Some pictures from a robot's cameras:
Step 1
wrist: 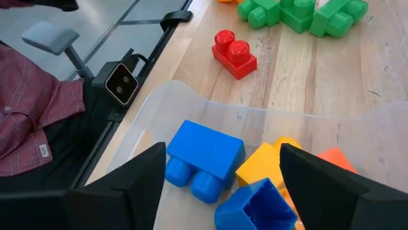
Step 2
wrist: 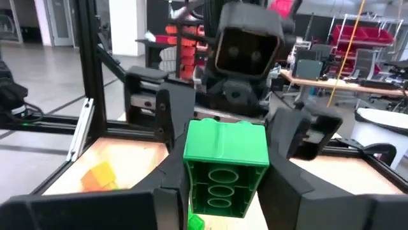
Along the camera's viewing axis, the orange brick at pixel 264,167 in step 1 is 162 mm out.
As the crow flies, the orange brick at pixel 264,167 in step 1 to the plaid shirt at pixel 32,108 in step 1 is 605 mm.
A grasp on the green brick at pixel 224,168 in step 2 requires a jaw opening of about 31 mm.
